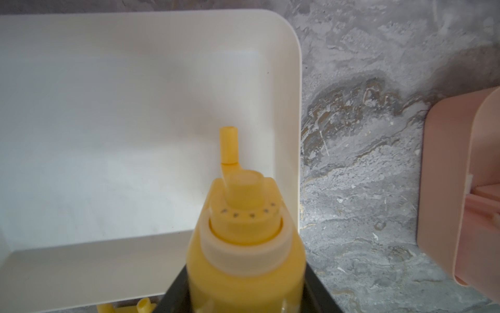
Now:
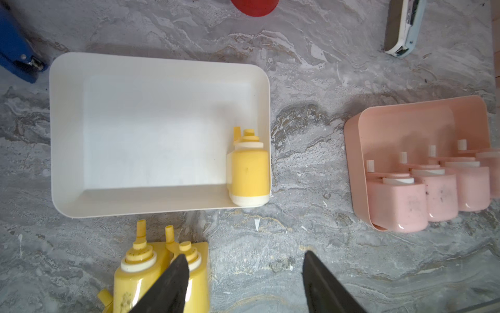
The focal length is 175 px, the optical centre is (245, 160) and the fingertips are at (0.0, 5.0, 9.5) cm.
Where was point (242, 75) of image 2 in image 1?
[244, 32]
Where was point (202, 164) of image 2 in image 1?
[185, 201]
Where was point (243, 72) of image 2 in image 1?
[245, 25]
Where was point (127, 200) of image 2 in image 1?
[76, 264]
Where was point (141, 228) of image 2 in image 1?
[105, 311]
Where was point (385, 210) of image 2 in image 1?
[484, 268]
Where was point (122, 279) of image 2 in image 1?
out of view
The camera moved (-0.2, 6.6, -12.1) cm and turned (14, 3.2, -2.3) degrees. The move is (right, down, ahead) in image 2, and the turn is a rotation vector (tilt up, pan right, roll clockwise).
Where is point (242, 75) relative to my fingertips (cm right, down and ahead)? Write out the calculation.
Match in image 1: (244, 32)
Lens distortion: small, but non-square pixels can throw off triangulation
Depth ≈ 25.9 cm
Right of the camera ≈ -0.5 cm
Down from the camera ≈ -11.7 cm
Offset = (right, down, depth) − fingertips = (-0.5, -11.7, 25.9) − (0.0, 5.0, 9.5) = (-0.5, -16.7, 16.4) cm
Between the fingers? no
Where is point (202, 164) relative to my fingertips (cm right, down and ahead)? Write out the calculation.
Match in image 1: (185, 201)
Lens distortion: small
Corrected for the turn = (185, 201) rotated by (-14, -3.2, 2.3) degrees = (165, 248)
Disparity in y = 248 − 164 = 84 px
Pixels from centre = 248 − 160 = 88 px
Depth = (focal length × move down − pixels from centre × move ahead) ÷ disparity = (175 × 6.6 − 88 × (-12.1)) ÷ 84 = (1155 − (-1064.8)) ÷ 84 = 2219.8 ÷ 84 = 26.4 cm
Right of the camera = (x − centre x) × depth ÷ focal length = (202 − 245) × 26.4 ÷ 175 = -6.5 cm
Down from the camera = (y − centre y) × depth ÷ focal length = (164 − 160) × 26.4 ÷ 175 = 0.6 cm
Offset = (right, down, depth) − fingertips = (-6.5, 0.6, 26.4) − (0.0, 5.0, 9.5) = (-6.5, -4.4, 16.9) cm
Between the fingers? no
